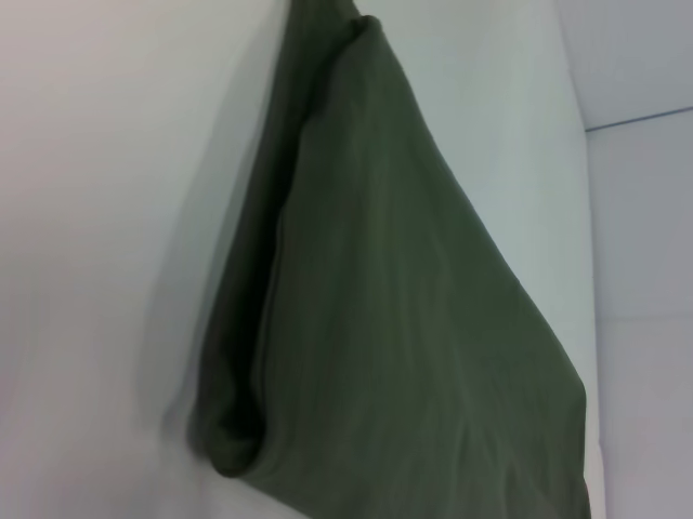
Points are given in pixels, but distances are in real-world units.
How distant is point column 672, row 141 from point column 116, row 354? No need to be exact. 117 centimetres
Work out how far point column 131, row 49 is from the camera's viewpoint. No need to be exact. 18 centimetres
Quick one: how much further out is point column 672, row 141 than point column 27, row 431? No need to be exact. 99 centimetres
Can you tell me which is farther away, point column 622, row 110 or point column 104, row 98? point column 622, row 110
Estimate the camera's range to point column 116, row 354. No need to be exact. 16 centimetres
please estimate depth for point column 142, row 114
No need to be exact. 18 centimetres
